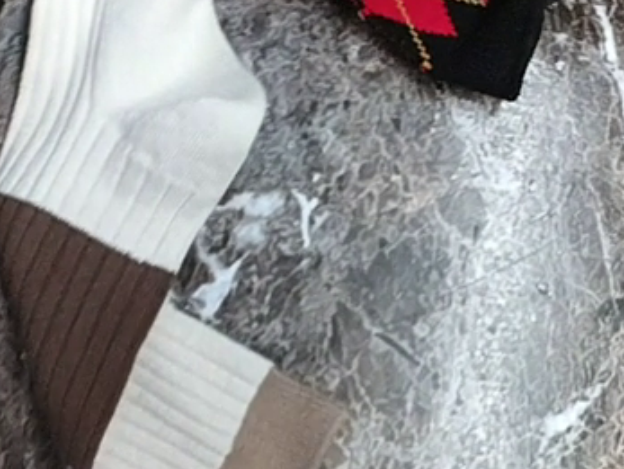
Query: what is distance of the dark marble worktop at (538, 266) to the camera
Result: 195 mm
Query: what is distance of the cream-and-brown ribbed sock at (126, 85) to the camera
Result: 174 mm
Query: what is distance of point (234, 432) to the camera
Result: 175 mm
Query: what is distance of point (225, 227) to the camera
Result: 187 mm
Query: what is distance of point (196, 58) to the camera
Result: 181 mm
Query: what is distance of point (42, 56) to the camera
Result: 179 mm
